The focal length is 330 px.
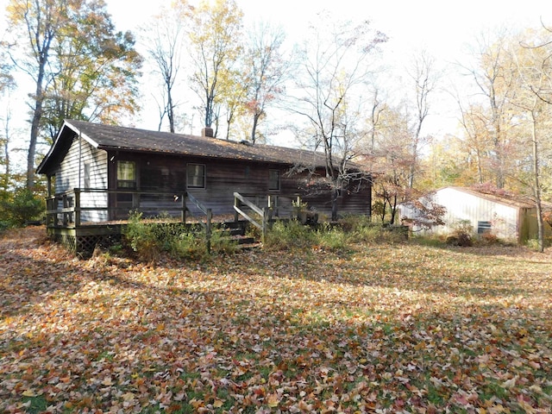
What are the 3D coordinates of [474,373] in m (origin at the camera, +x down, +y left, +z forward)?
(2.05, -2.44, 4.04)

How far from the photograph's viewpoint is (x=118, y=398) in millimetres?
3646

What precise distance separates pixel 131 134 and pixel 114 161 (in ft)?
9.09

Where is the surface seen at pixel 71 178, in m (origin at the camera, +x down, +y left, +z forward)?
(-1.49, 10.88, 17.52)

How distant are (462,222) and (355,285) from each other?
16047 mm

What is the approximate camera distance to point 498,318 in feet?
18.9

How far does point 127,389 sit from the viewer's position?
381 centimetres

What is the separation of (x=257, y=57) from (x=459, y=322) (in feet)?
97.7

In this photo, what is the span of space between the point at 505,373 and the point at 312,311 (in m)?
3.06

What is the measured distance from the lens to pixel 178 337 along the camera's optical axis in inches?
200

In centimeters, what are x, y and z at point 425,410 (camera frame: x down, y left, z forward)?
(211, -155, 342)

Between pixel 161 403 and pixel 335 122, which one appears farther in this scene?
pixel 335 122

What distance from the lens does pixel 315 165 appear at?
17.6 meters

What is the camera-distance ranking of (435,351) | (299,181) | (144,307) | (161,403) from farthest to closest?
(299,181), (144,307), (435,351), (161,403)

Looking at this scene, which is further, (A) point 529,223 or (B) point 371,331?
(A) point 529,223

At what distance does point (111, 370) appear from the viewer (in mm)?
4168

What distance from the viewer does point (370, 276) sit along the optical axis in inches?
365

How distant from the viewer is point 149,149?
527 inches

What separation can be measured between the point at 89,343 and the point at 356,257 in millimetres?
8480

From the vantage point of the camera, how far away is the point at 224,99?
1247 inches

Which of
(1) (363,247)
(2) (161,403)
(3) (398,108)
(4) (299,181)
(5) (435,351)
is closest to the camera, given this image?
(2) (161,403)

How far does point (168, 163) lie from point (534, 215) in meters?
22.4

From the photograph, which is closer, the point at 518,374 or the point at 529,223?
the point at 518,374
